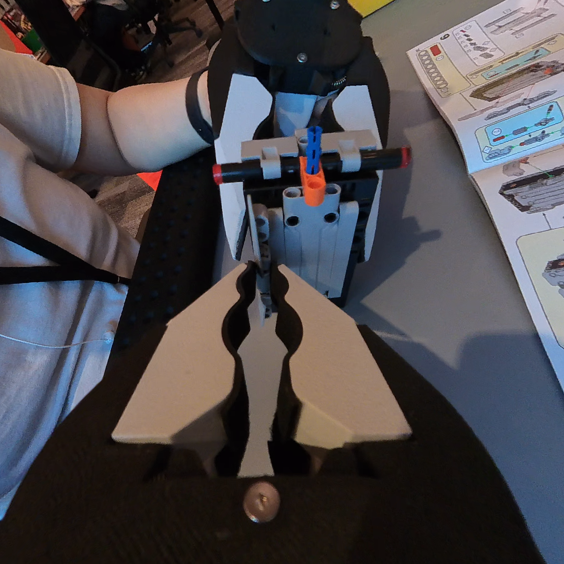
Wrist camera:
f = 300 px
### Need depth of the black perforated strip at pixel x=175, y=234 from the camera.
30.8 cm

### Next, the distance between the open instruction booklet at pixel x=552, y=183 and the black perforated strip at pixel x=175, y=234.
29.2 cm

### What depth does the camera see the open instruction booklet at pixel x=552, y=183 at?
18.5 cm

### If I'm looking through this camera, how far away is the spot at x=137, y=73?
313.5 cm

